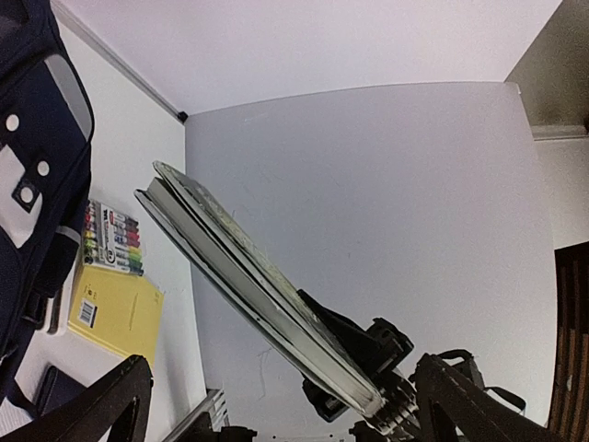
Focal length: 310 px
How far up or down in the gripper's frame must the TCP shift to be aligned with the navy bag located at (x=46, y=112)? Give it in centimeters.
7.7 centimeters up
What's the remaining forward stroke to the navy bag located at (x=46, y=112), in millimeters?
Roughly 189 millimeters
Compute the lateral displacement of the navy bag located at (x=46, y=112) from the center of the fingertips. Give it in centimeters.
23.5 centimeters to the left
